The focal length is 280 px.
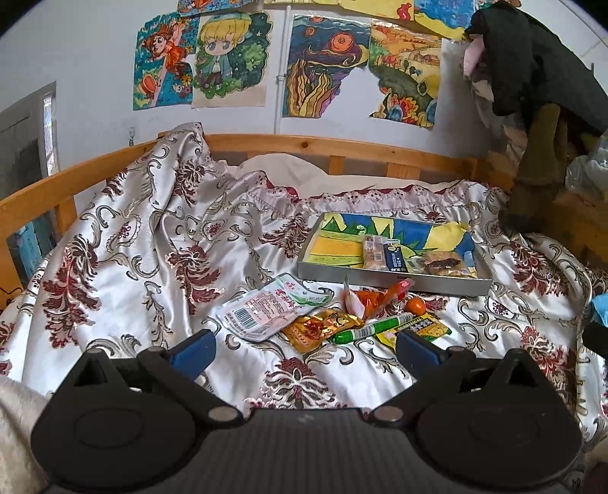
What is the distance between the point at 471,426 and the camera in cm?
4.6

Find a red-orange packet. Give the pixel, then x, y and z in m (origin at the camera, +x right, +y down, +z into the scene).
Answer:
(380,296), at (0.116, 0.052, 0.429)

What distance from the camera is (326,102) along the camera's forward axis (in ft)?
2.683

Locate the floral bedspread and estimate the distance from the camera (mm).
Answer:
(152, 266), 395 mm

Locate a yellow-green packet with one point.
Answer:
(422,329)

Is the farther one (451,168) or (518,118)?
(451,168)

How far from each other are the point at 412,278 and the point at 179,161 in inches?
22.12

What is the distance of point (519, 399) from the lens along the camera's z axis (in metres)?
0.051

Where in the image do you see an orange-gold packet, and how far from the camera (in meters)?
[319, 327], 0.377 meters

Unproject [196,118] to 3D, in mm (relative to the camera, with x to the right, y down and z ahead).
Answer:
(-380, -501, 825)

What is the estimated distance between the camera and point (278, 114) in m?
0.834

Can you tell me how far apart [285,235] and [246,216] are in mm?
99

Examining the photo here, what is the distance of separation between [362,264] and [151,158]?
0.515 metres

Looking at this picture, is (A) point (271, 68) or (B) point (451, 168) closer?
(A) point (271, 68)

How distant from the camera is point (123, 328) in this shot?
0.263 metres

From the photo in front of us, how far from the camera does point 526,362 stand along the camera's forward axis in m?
0.071

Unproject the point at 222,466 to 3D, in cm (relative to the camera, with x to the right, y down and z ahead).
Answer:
(-1.6, 3.7, 4.0)

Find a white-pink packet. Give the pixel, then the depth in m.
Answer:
(266, 308), 0.393 m

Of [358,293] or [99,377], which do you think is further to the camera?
[358,293]

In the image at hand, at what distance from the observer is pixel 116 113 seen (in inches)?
30.74

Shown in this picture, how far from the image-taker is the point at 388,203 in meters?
0.777

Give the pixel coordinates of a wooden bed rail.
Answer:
[304, 146]

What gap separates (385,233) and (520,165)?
39.8cm
